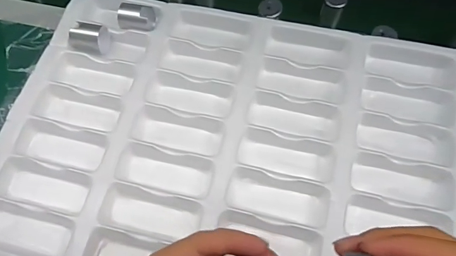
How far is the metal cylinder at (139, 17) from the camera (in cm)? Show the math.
Opposite edges: (117, 17), (157, 17)
Real span ~ 4.6 cm
Span in pixels = 157 - 117 = 40 px
Focal length ~ 380 px
Depth = focal length * real span / span in pixels = 380 * 4.6 / 40 = 43.7 cm
